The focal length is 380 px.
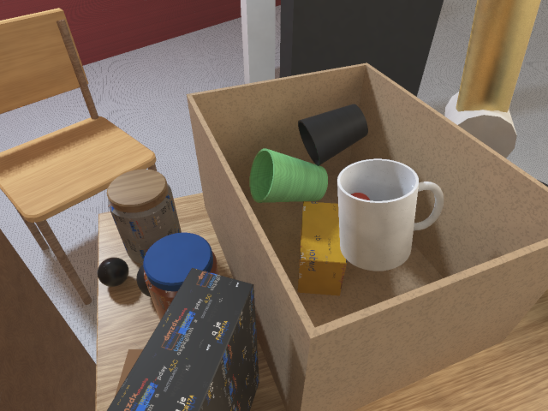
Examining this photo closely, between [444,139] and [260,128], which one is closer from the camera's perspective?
[444,139]

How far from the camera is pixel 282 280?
0.303m

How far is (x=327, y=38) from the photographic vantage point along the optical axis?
68.47 inches

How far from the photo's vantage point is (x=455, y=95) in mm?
708

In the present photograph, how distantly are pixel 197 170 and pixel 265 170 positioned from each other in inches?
57.52

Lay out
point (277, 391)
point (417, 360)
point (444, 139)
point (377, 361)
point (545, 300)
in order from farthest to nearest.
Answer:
point (545, 300)
point (444, 139)
point (277, 391)
point (417, 360)
point (377, 361)

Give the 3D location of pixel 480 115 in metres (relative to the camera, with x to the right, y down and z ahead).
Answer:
(0.336, -0.147, 0.613)

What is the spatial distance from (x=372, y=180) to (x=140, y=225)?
321 mm

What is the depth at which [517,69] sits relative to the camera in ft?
1.914

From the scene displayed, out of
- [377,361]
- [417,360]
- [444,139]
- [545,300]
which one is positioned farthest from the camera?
[545,300]

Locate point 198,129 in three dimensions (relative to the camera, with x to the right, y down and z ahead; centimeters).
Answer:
(-10.4, -10.4, 51.7)

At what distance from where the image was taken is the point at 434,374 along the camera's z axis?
1.531 feet

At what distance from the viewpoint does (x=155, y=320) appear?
0.519m

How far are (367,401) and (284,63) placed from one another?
169.6cm

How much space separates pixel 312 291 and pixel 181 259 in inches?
8.15

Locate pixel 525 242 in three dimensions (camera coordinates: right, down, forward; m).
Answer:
(0.281, 0.042, 0.423)

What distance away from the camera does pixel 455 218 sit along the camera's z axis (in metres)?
0.514

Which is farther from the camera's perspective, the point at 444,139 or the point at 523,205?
the point at 444,139

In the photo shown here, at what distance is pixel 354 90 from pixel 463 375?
0.451 meters

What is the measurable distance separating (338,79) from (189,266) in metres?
0.388

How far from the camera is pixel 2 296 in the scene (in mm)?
602

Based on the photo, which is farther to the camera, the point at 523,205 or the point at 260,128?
the point at 260,128

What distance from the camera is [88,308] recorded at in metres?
1.383
